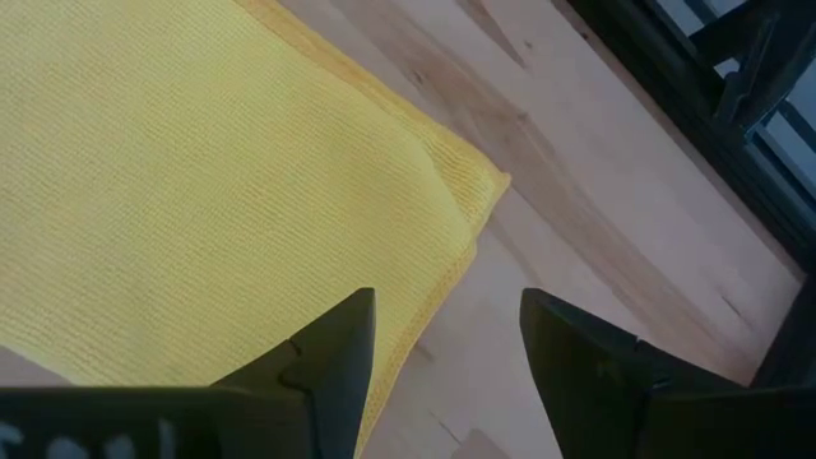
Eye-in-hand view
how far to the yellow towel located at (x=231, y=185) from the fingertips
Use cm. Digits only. 9.5
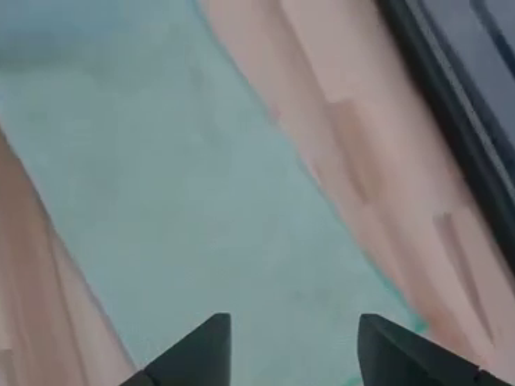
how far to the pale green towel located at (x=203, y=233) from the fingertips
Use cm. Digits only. 20.4
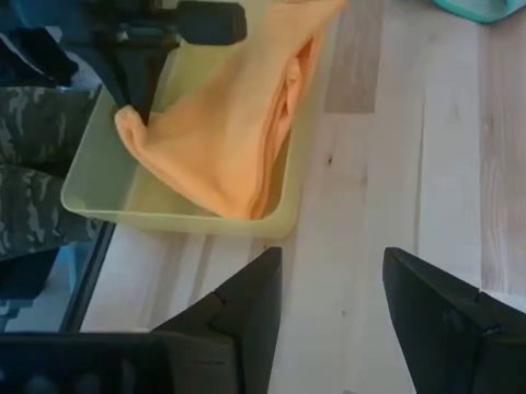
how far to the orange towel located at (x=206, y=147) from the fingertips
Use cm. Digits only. 21.7
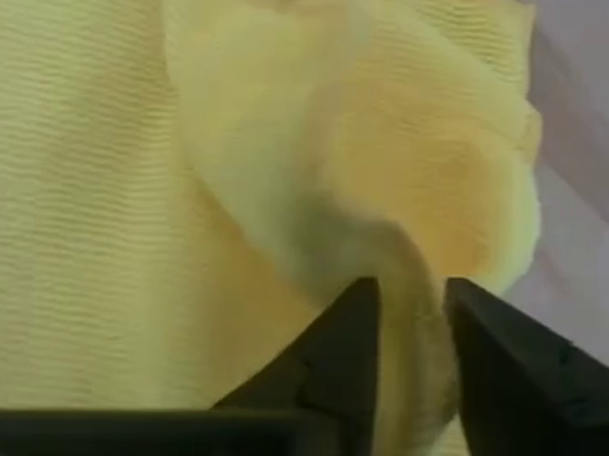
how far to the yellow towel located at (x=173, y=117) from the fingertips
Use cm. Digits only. 7.2
